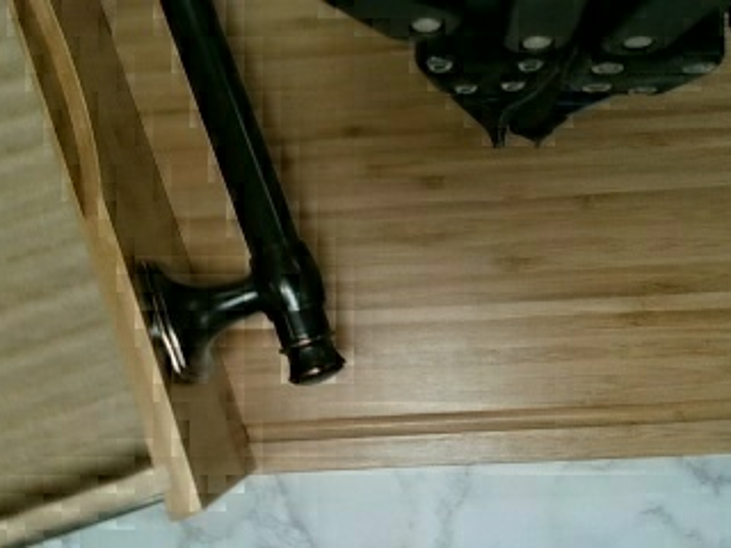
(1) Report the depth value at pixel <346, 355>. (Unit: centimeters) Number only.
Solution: 34.9
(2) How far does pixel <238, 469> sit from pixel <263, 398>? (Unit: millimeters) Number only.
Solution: 42
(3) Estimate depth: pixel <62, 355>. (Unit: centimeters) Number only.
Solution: 35.0
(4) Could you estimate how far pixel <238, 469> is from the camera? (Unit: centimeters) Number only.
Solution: 31.5
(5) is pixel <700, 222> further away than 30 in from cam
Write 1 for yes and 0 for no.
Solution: 0
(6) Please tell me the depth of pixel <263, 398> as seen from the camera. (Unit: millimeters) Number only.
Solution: 349
